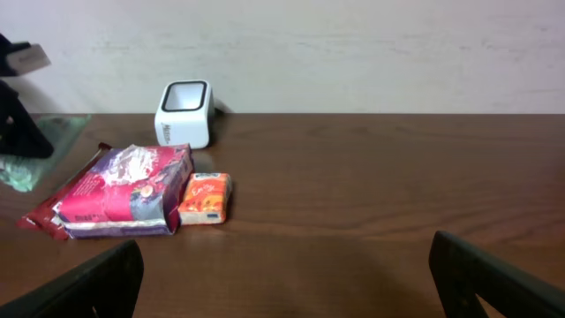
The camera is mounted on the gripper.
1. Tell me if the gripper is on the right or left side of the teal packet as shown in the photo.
right
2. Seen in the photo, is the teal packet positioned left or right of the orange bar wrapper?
left
